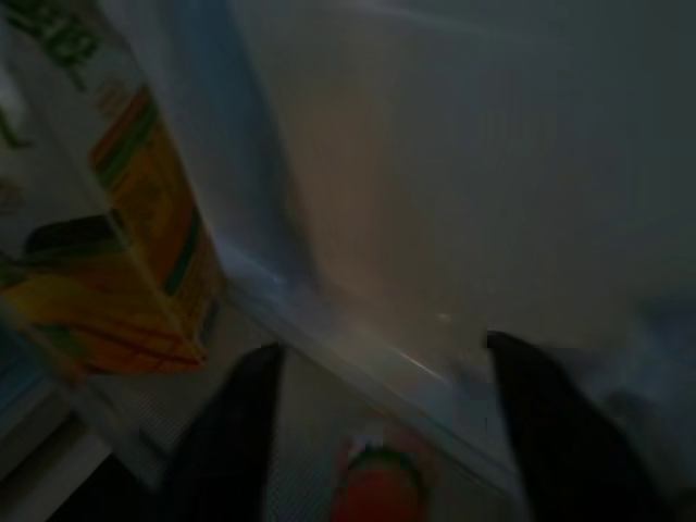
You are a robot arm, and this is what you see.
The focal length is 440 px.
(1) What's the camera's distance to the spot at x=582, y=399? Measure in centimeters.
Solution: 8.3 cm.
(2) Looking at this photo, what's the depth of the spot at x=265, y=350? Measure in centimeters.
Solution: 10.8 cm.
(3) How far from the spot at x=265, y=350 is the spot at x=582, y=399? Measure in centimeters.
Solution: 6.9 cm.
